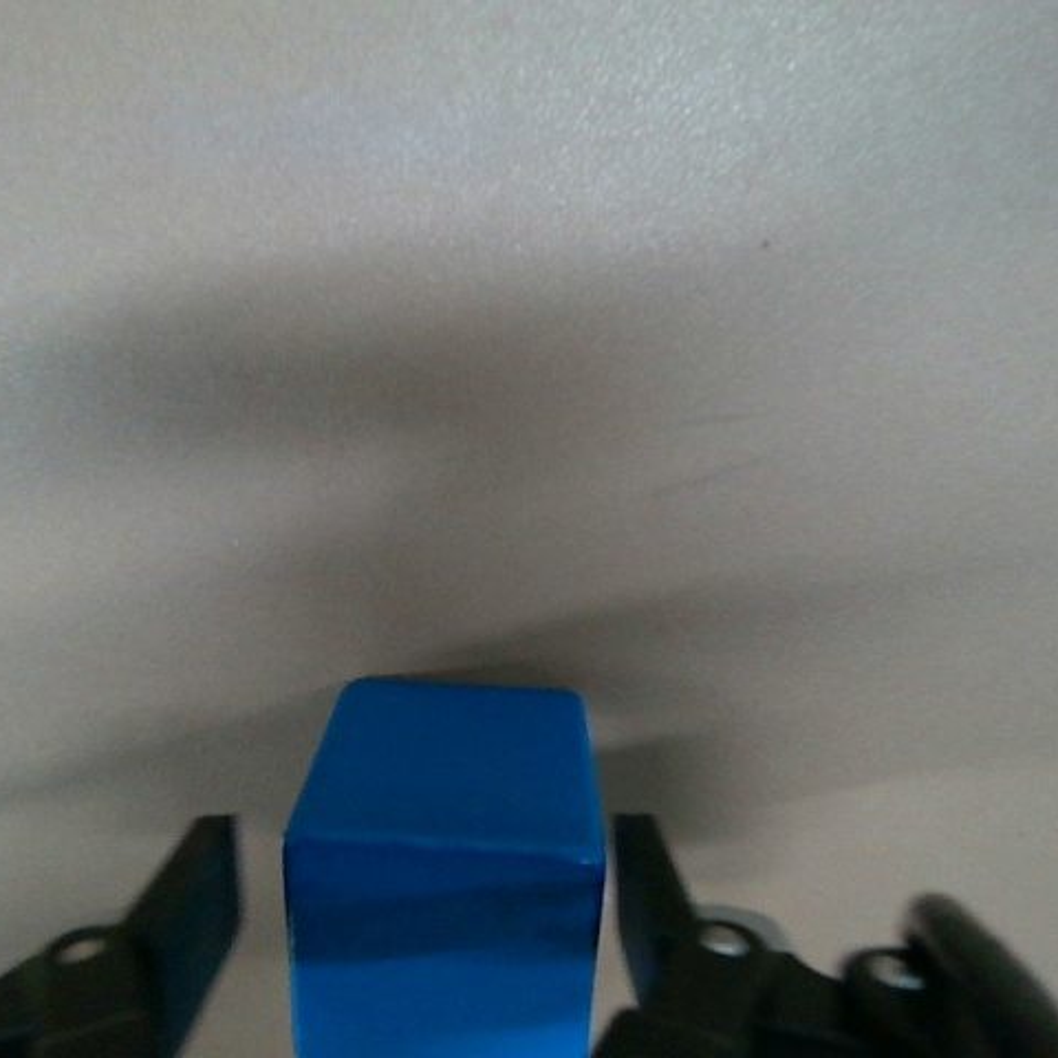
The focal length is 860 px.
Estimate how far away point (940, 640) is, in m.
0.165
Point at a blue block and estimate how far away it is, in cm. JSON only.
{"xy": [446, 836], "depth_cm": 12.7}
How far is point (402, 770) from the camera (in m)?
0.142
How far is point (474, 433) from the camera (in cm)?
15.6
